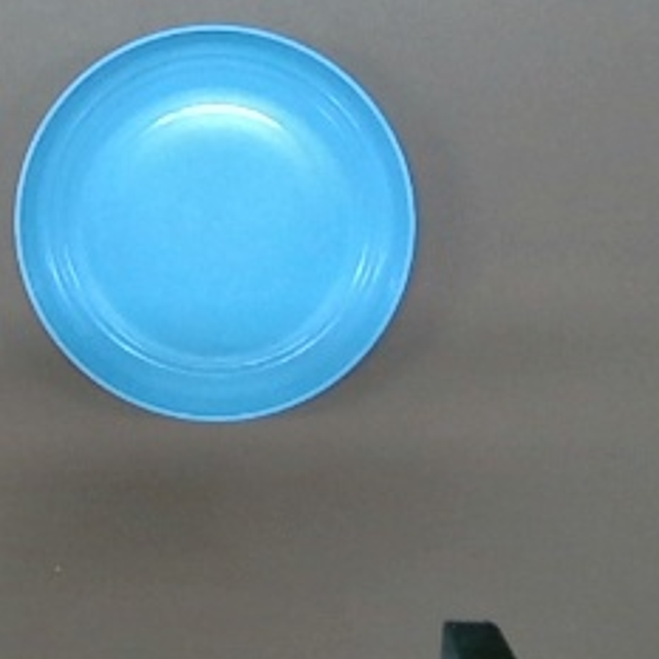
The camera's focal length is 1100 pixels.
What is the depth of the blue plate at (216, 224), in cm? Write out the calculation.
Physical size ≈ 19.9 cm
Edge pixels: (15, 224), (417, 224)
Size in pixels = 417 − 15 = 402 px
Distance from the camera = focal length × physical size / size in pixels = 1100 × 19.9 / 402 = 54.5 cm
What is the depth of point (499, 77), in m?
0.556
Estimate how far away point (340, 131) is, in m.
0.551
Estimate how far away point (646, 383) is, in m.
0.573
